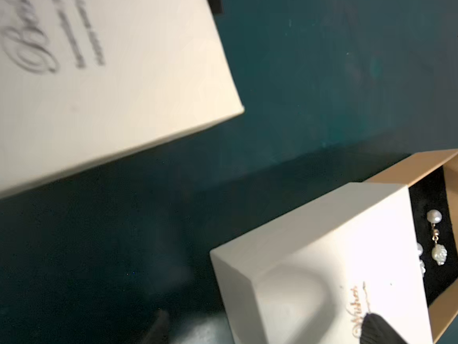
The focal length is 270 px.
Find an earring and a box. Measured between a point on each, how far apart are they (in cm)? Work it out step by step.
Earring: pixel (439, 253), depth ≈ 16.7 cm
Box: pixel (410, 171), depth ≈ 15.4 cm
Difference across the image ≈ 5.5 cm
Depth difference = 16.7 − 15.4 = 1.3 cm
Straight-line distance = √(difference across the image² + depth difference²) = √(5.5² + 1.3²) = 5.7 cm
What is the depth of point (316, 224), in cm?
10.8
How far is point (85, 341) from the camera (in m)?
0.088
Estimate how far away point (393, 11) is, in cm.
17.6
